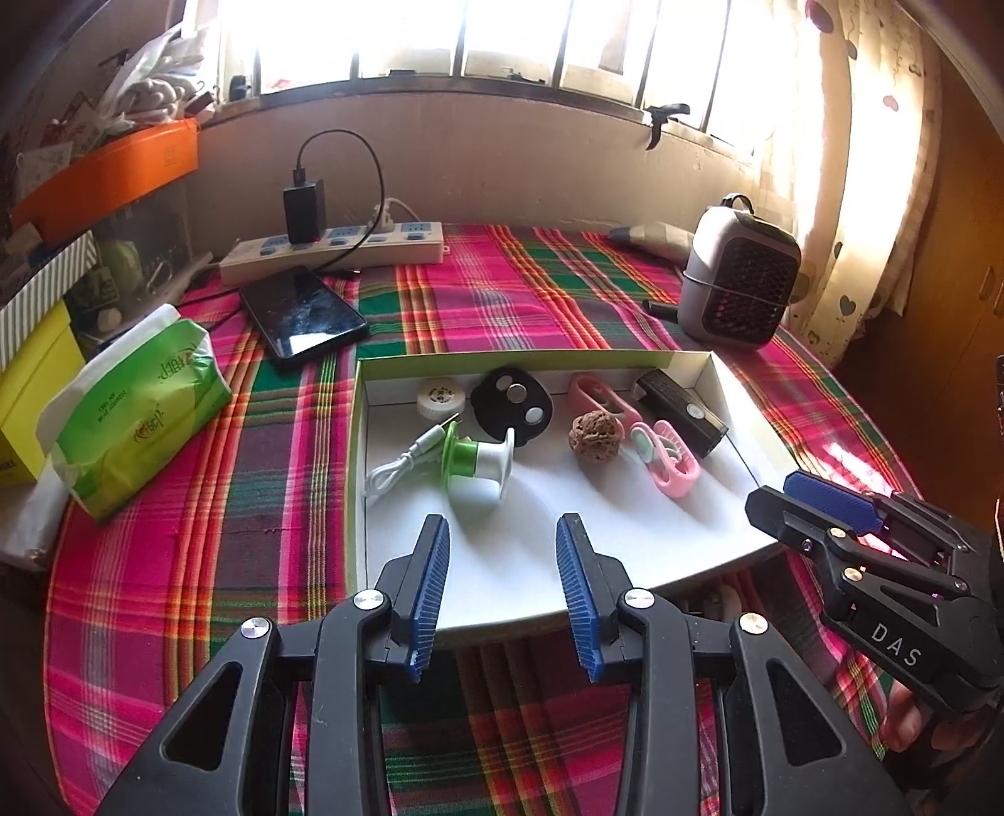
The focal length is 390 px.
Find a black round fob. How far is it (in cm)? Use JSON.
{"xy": [507, 400], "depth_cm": 21.2}
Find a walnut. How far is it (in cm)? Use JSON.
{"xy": [594, 437], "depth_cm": 19.3}
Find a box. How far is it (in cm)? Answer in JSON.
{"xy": [503, 587], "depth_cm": 15.8}
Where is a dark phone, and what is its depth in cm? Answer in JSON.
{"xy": [301, 318], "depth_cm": 27.0}
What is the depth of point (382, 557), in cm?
15.9
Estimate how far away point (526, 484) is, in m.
0.20
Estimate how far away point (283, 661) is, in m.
0.06
